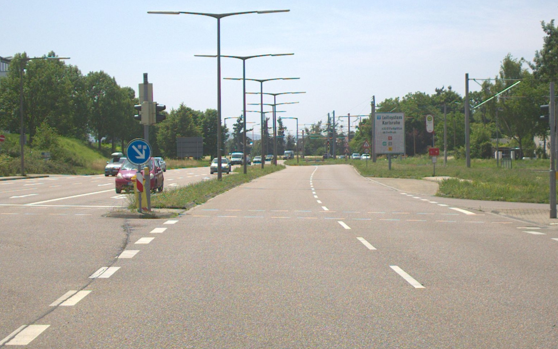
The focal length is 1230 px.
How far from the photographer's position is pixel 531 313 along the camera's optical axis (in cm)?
1210

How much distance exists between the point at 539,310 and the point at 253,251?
7.94m

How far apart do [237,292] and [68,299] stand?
76.1 inches

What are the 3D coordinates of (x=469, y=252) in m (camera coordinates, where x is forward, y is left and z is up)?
(19.78, -3.07, -1.25)

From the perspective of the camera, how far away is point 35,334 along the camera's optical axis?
1057 cm

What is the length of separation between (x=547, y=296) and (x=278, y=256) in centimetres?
621

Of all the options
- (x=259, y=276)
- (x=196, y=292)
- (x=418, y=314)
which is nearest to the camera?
(x=418, y=314)

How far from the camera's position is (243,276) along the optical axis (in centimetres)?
1573

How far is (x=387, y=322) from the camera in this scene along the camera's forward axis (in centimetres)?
1133

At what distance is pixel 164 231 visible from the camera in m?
24.8

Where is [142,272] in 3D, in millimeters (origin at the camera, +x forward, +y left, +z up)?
(16250, 1792, -1276)

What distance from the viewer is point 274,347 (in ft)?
32.4

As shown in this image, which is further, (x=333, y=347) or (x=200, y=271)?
(x=200, y=271)

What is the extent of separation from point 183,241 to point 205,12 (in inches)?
1698

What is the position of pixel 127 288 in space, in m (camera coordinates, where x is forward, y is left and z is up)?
(14.31, 1.76, -1.31)

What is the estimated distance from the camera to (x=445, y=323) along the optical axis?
1140cm

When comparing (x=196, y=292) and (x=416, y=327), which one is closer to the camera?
(x=416, y=327)

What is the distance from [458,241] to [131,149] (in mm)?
11368

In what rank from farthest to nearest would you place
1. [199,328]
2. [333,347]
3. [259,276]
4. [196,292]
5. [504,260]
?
[504,260] → [259,276] → [196,292] → [199,328] → [333,347]

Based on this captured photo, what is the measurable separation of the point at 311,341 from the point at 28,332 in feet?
8.35

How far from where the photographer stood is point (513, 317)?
11.8m

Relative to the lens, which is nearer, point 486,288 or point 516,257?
point 486,288

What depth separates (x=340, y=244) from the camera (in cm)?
2118
